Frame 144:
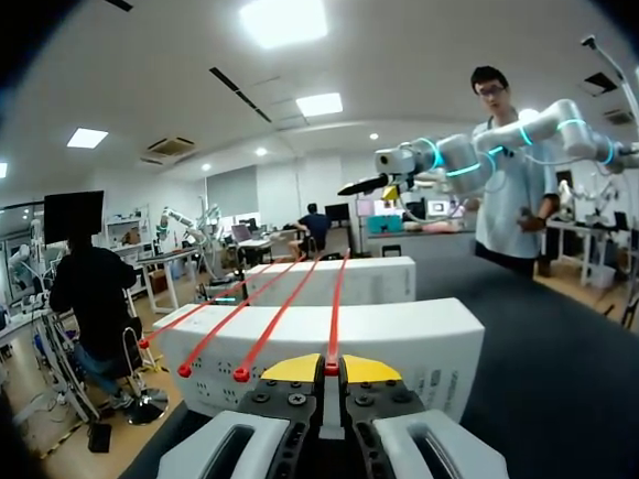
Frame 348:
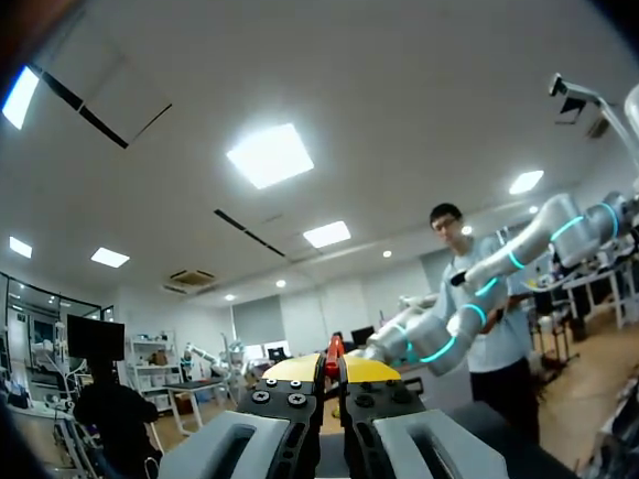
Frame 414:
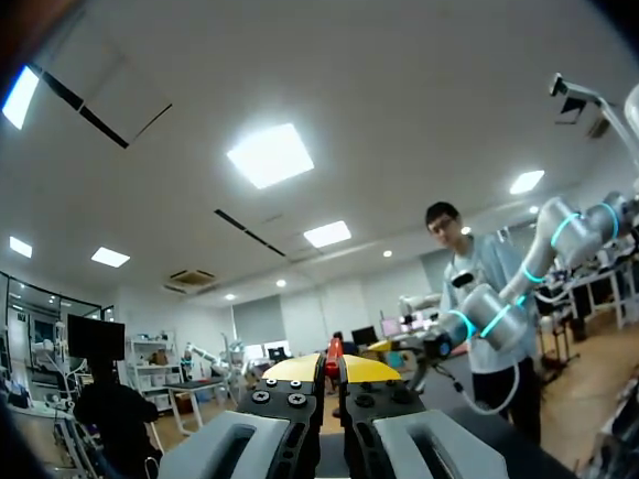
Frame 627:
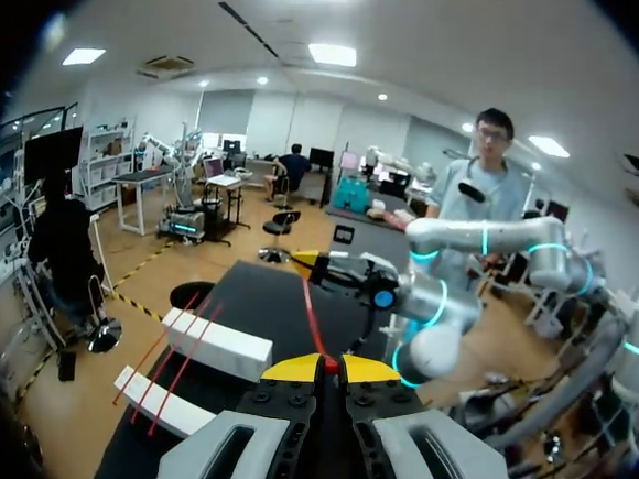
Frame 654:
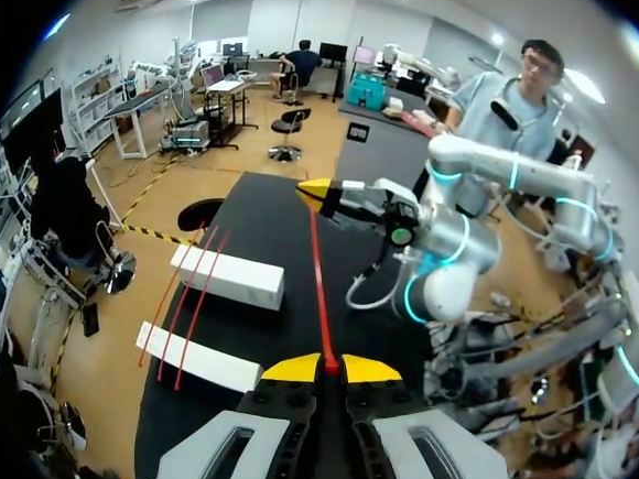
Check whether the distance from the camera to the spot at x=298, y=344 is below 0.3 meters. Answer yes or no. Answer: No
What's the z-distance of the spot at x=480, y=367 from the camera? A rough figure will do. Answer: The spot at x=480, y=367 sits about 0.9 meters away.
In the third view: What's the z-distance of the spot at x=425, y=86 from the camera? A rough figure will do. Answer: Approximately 1.4 meters.
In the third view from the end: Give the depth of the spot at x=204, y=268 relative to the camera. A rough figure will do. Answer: It's roughly 3.7 meters from the lens.
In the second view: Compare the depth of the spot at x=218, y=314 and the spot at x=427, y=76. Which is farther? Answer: The spot at x=218, y=314 is further.
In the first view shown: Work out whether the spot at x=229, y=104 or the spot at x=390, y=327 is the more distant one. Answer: The spot at x=229, y=104 sits farther back.
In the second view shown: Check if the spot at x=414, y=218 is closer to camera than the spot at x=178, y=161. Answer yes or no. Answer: No
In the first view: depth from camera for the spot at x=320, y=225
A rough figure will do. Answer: It's about 4.1 meters away.
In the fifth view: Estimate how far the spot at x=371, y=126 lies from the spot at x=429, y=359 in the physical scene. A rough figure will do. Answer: 1.6 meters
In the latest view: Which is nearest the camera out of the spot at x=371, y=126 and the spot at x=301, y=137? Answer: Should be the spot at x=371, y=126.
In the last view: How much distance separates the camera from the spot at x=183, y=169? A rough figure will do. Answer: Approximately 2.1 meters.
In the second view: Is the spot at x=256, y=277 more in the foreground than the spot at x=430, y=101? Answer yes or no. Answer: No
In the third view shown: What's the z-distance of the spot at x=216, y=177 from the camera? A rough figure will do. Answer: 2.0 meters or so.
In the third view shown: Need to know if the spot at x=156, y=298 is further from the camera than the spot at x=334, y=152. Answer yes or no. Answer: Yes
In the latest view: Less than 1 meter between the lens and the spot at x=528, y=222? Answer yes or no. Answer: No
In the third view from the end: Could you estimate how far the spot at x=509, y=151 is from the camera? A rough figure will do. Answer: Roughly 2.2 meters.
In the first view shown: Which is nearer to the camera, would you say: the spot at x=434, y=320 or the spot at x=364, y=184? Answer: The spot at x=434, y=320 sits closer.
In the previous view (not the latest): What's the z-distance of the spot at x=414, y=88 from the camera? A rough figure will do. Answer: The camera is 3.0 meters from the spot at x=414, y=88.
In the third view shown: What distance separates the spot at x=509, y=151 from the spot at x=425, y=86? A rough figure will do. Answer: I'd say 1.9 meters.
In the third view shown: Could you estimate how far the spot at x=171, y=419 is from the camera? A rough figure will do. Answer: I'd estimate 2.4 meters.
